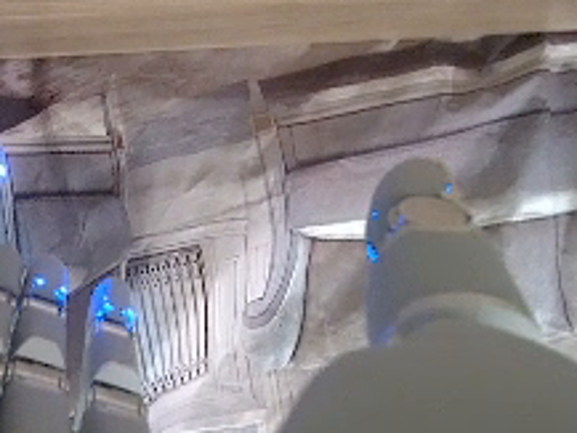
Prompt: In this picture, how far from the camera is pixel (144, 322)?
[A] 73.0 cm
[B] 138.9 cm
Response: A

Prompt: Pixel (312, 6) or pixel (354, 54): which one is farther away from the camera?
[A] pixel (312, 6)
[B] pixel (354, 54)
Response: B

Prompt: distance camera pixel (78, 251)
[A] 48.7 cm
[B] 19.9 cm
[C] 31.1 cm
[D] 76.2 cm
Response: D

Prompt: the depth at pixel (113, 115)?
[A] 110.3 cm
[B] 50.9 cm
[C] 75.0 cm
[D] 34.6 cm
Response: C

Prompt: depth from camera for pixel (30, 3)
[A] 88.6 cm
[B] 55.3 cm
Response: B

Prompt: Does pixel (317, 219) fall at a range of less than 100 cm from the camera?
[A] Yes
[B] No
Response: A

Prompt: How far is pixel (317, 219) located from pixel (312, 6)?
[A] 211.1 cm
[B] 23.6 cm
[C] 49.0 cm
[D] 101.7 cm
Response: B

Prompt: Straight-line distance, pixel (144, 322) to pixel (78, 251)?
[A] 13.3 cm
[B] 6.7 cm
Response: A

